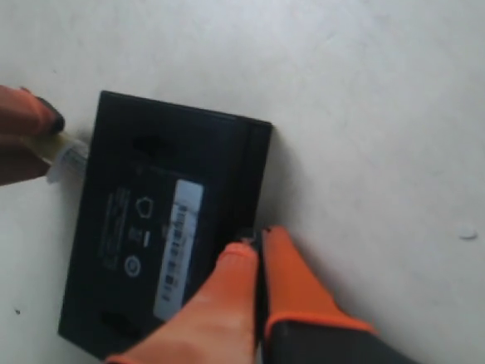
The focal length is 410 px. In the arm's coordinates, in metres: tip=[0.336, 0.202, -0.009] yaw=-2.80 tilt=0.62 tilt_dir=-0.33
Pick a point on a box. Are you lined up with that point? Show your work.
Box: at (159, 223)
Spot straight below the gripper: (276, 250)
Offset right in the image ≈ -0.024 m
Offset up in the image ≈ 0.011 m
Image right, in the arm's axes = (cos(yaw), sin(yaw)) = (cos(-2.80), sin(-2.80)) = (-0.942, -0.335)
Image up, in the arm's axes = (-sin(yaw), cos(yaw)) = (0.335, -0.942)
Move = offset right · image right + offset up · image up = -0.024 · (-0.942, -0.335) + 0.011 · (0.335, -0.942) = (0.026, -0.002) m
New position = tip + move = (0.336, 0.202) + (0.026, -0.002) = (0.362, 0.200) m
Distance to move = √(0.026² + (-0.002)²) = 0.026 m
Lined up (within 0.02 m)? 0.026 ≥ 0.02, so no
